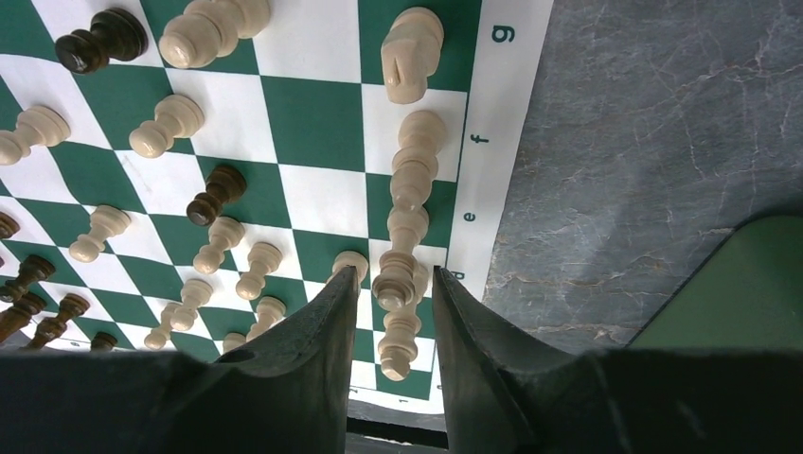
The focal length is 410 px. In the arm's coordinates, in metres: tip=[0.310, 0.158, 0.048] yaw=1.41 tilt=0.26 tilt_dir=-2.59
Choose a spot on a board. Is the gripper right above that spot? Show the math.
Board: at (302, 123)
Going straight down, the gripper lands at: (394, 276)
Gap right in the picture ≈ -0.041 m
Gap up in the picture ≈ 0.041 m
Picture right, in the arm's axes = (cos(yaw), sin(yaw)) = (cos(1.41), sin(1.41)) = (0.160, 0.987)
Picture up, in the arm's axes = (-sin(yaw), cos(yaw)) = (-0.987, 0.160)
Move = gap right * picture right + gap up * picture up = -0.041 * (0.160, 0.987) + 0.041 * (-0.987, 0.160) = (-0.047, -0.034) m
New position = tip + move = (0.310, 0.158) + (-0.047, -0.034) = (0.263, 0.124) m
Distance to move = sqrt((-0.047)^2 + (-0.034)^2) = 0.058 m
Lined up (within 0.02 m)? 0.058 >= 0.02, so no
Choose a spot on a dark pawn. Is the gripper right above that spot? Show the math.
Dark pawn: at (115, 38)
Going straight down, the gripper lands at: (394, 276)
Gap right in the picture ≈ -0.096 m
Gap up in the picture ≈ 0.074 m
Picture right, in the arm's axes = (cos(yaw), sin(yaw)) = (cos(1.41), sin(1.41)) = (0.160, 0.987)
Picture up, in the arm's axes = (-sin(yaw), cos(yaw)) = (-0.987, 0.160)
Move = gap right * picture right + gap up * picture up = -0.096 * (0.160, 0.987) + 0.074 * (-0.987, 0.160) = (-0.088, -0.083) m
New position = tip + move = (0.310, 0.158) + (-0.088, -0.083) = (0.222, 0.075) m
Distance to move = sqrt((-0.088)^2 + (-0.083)^2) = 0.121 m
Lined up (within 0.02 m)? 0.121 >= 0.02, so no
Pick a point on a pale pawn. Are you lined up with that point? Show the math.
Pale pawn: at (110, 221)
Going straight down, the gripper lands at: (394, 276)
Gap right in the picture ≈ -0.147 m
Gap up in the picture ≈ -0.014 m (measured in the arm's xy plane; from this camera angle, the point appears above the landing spot)
Picture right, in the arm's axes = (cos(yaw), sin(yaw)) = (cos(1.41), sin(1.41)) = (0.160, 0.987)
Picture up, in the arm's axes = (-sin(yaw), cos(yaw)) = (-0.987, 0.160)
Move = gap right * picture right + gap up * picture up = -0.147 * (0.160, 0.987) + (-0.014) * (-0.987, 0.160) = (-0.010, -0.147) m
New position = tip + move = (0.310, 0.158) + (-0.010, -0.147) = (0.300, 0.011) m
Distance to move = sqrt((-0.010)^2 + (-0.147)^2) = 0.147 m
Lined up (within 0.02 m)? 0.147 >= 0.02, so no
